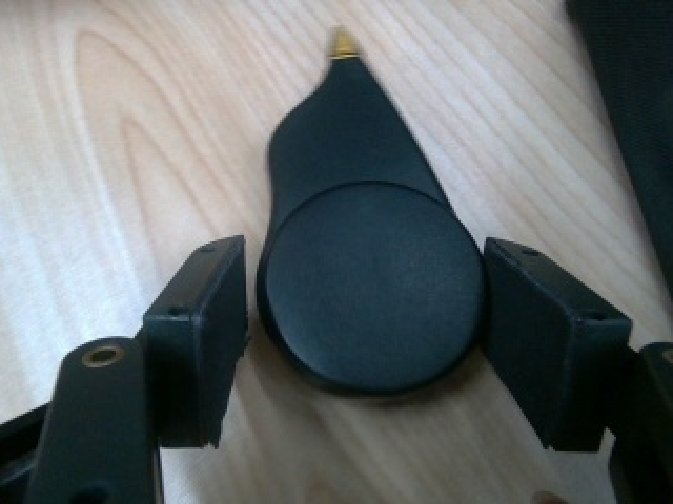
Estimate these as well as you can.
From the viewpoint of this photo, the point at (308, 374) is 86 mm away.
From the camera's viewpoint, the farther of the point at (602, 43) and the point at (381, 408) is the point at (602, 43).
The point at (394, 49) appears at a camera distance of 142 mm.
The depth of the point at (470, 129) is 131 mm.
